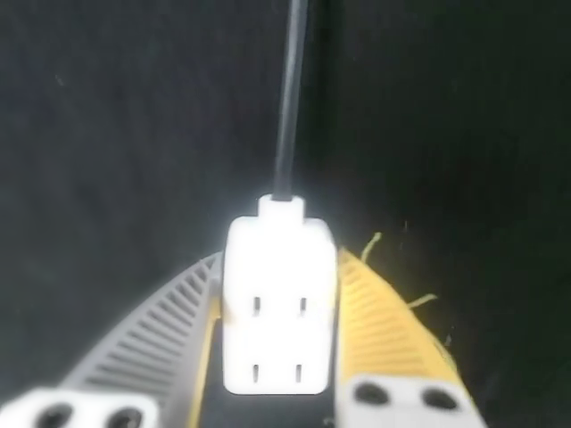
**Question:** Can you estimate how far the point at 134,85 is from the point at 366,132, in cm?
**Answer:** 7

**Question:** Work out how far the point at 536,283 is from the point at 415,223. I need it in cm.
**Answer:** 6

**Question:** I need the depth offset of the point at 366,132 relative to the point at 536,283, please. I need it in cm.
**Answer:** -3

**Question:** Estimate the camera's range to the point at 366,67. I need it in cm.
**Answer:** 12

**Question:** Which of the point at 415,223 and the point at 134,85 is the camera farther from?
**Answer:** point at 415,223

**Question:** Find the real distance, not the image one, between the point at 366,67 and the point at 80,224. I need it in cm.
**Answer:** 10

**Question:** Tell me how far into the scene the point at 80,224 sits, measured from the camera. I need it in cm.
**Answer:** 13

